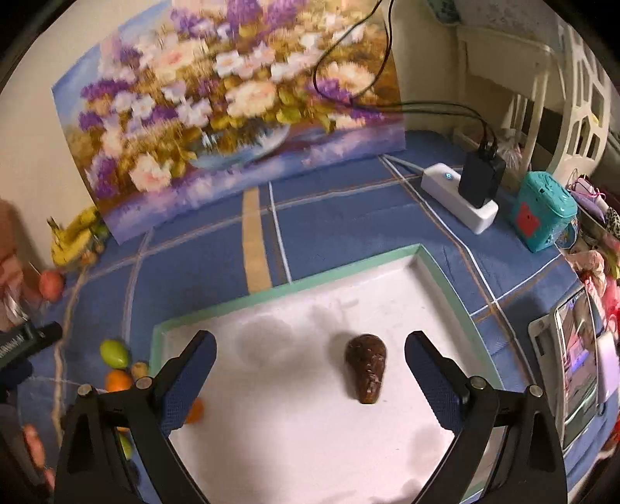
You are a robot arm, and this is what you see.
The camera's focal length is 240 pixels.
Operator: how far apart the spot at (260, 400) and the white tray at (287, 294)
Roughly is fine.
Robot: 102 millimeters.
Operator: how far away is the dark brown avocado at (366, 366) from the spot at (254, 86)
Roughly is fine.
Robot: 372 millimeters.
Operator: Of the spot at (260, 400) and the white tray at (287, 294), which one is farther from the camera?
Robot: The white tray at (287, 294).
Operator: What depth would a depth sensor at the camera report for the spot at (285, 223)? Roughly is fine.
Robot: 298 millimeters.
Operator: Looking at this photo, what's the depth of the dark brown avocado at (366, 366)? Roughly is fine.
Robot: 161 millimeters.
